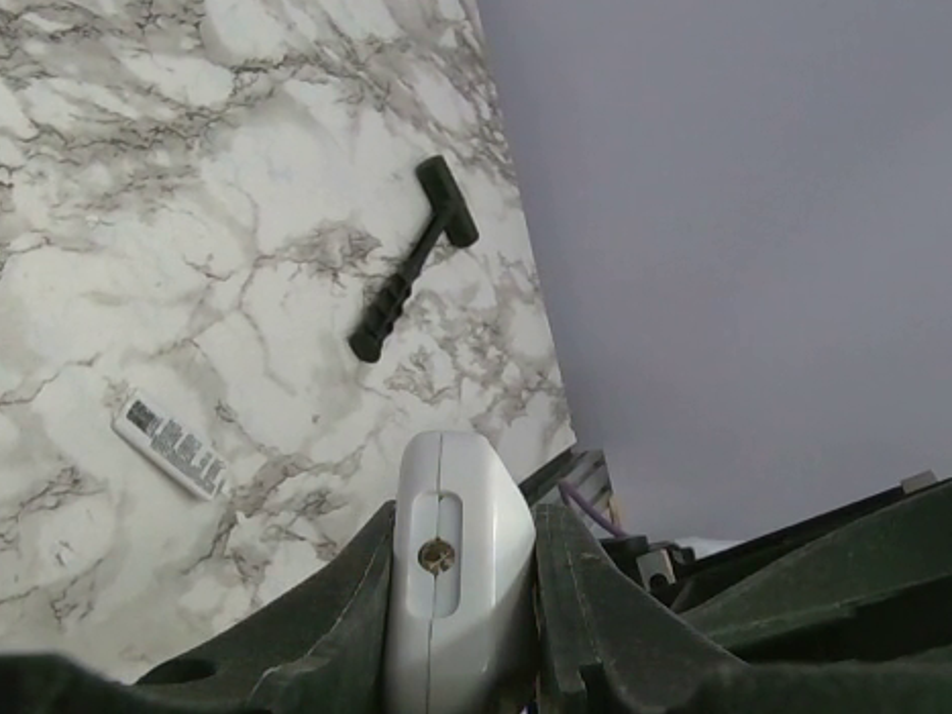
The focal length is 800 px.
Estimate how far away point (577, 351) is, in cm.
85.0
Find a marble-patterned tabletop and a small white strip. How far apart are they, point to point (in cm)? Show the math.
Marble-patterned tabletop: pixel (64, 168), depth ≈ 32.5 cm
Small white strip: pixel (172, 443), depth ≈ 34.9 cm
Offset in the image plane ≈ 11.9 cm
Depth offset = 34.9 - 32.5 = 2.4 cm
Straight-line distance = sqrt(offset in the image plane^2 + depth offset^2) = sqrt(11.9^2 + 2.4^2) = 12.1 cm
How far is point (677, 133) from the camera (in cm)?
77.0
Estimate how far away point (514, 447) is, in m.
0.691
